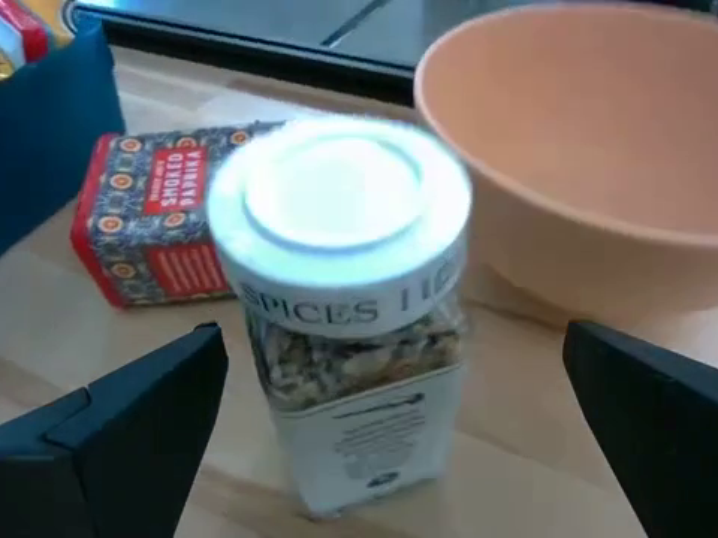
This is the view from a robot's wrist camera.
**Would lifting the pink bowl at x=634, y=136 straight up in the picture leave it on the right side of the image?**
yes

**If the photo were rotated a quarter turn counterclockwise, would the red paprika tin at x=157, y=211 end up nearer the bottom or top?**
bottom

